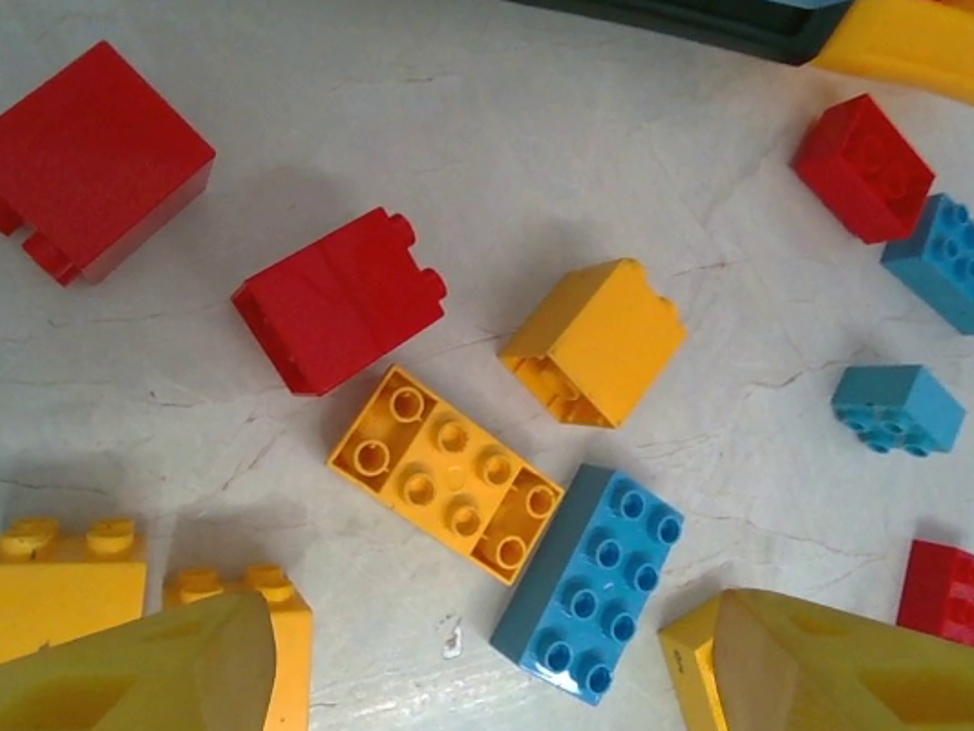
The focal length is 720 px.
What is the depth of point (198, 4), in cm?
18.8
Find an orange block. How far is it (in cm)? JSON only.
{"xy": [592, 339], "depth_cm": 19.9}
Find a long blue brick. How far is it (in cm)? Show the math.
Position in the image: (589, 580)
Edge pixels: (544, 676), (635, 481)
Span in the image = √((635 − 544)² + (676 − 481)²) = 215 px
Physical span ≈ 6.1 cm
Depth = focal length × physical span ÷ span in the image = 720 × 6.1 ÷ 215 = 20.4 cm
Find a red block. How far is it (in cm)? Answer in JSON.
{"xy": [86, 156], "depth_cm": 14.8}
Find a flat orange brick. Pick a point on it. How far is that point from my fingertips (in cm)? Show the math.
Where the fingertips would meet: pixel (492, 630), depth ≈ 9.3 cm
Flat orange brick: pixel (446, 472), depth ≈ 19.2 cm
Ahead = object depth − fingertip depth = 19.2 − 9.3 = 9.9 cm
Right of the fingertips ≈ -1.1 cm
Down from the fingertips ≈ -0.5 cm
Distance = √(ahead² + right² + down²) = √(9.9² + (-1.1)² + (-0.5)²) = 10.0 cm
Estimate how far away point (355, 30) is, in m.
0.206
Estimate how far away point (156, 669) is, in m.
0.069
